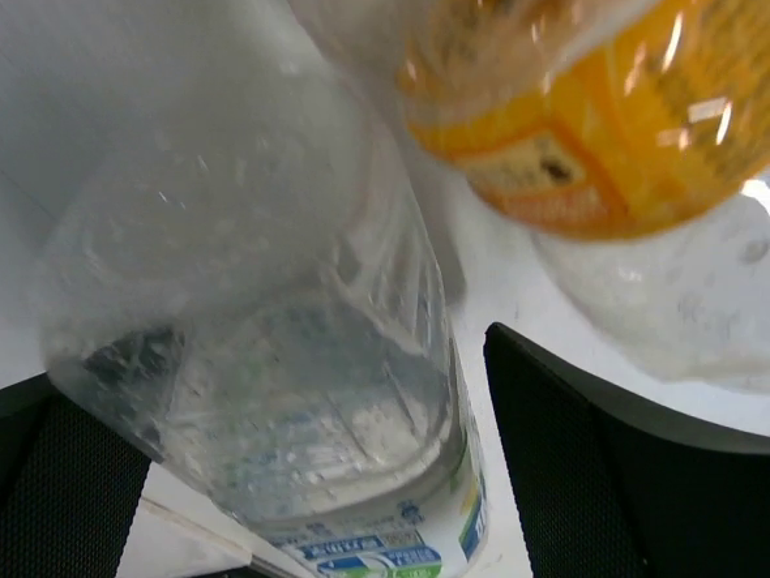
Does reaching the orange-yellow label seen at (587,108) mean moving the hand left or right? Answer in JSON.
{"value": "right"}
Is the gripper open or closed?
The gripper is open.
State whether the blue-green label seen at (385,560) appears left or right of the gripper. Answer in JSON.
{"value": "right"}
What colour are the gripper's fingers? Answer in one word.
Black
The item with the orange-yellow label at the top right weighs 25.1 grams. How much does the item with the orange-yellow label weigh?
The item with the orange-yellow label weighs 25.1 grams.
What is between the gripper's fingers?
A clear plastic bottle
